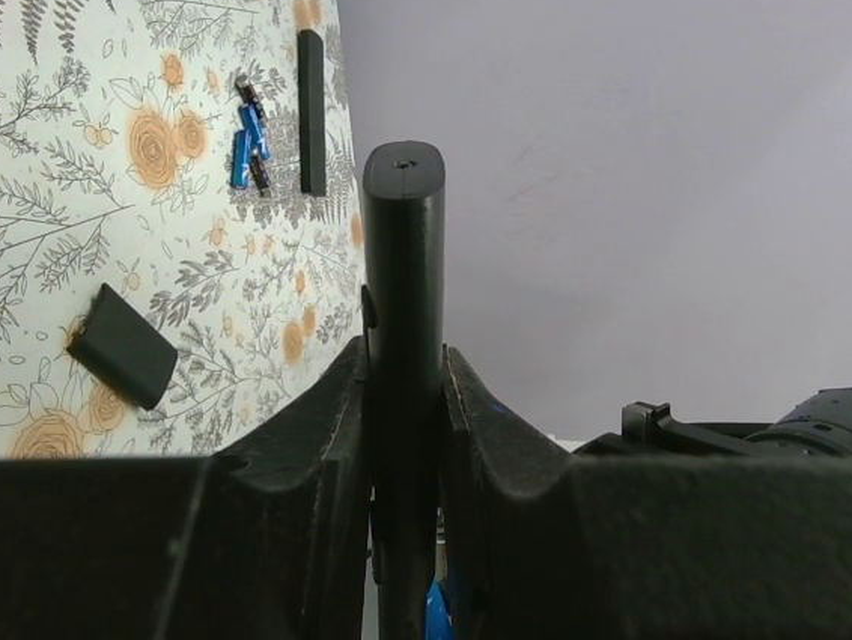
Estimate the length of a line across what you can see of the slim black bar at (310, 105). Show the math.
True span ≈ 15.1 cm
Edge pixels: (309, 29), (313, 194)
Apparent span = √((313 - 309)² + (194 - 29)²) = 165 px
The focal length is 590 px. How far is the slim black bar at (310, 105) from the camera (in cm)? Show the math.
Distance = focal length × true span / apparent span = 590 × 15.1 / 165 = 54.0 cm
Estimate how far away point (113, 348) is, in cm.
28.9
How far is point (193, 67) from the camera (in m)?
0.376
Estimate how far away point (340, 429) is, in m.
0.089
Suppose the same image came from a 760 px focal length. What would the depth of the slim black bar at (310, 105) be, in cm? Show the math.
Distance = focal length × true span / apparent span = 760 × 15.1 / 165 = 69.6 cm
